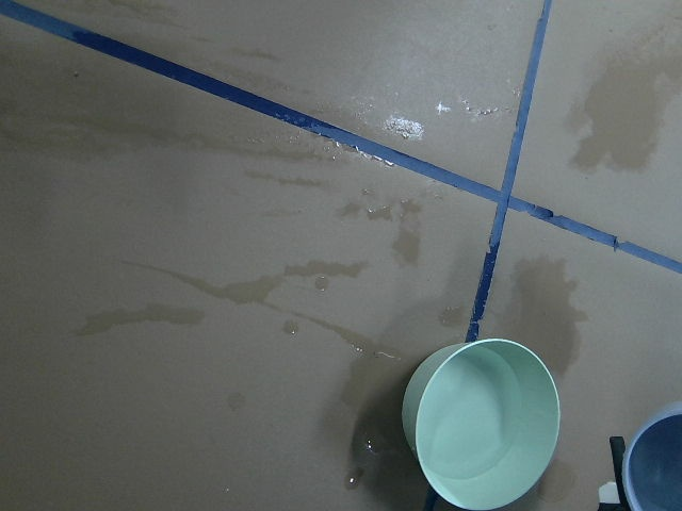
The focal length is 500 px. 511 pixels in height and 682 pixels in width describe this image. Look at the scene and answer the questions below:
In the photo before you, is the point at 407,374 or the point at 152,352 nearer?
the point at 152,352

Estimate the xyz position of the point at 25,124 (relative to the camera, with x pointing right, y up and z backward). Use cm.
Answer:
(-18.7, 7.9, -29.1)

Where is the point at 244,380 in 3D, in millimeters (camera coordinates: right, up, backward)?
(-65, -82, -332)

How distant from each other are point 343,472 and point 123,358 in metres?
0.171

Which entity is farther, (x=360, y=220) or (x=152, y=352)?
(x=360, y=220)

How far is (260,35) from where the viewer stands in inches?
13.32

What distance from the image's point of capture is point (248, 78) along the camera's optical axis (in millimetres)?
336

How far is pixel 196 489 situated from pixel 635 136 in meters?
0.467

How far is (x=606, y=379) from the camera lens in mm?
438

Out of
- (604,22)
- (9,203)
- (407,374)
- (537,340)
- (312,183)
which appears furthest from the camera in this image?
(604,22)

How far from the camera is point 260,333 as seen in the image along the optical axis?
1.103ft

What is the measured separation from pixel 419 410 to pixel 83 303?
222 mm

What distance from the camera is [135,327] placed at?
310 mm

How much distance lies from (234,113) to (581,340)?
0.340m

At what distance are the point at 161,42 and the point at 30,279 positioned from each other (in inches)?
6.60

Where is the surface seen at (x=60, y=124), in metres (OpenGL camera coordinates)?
(-0.169, 0.081, -0.297)

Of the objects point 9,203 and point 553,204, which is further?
point 553,204

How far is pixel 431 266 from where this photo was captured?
0.381 meters

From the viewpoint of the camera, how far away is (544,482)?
1.359 feet

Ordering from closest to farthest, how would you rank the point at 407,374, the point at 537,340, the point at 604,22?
the point at 407,374
the point at 537,340
the point at 604,22

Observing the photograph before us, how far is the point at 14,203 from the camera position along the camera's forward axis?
0.947ft

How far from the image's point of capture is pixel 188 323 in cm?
32.1

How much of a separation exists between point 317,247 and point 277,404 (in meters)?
0.111
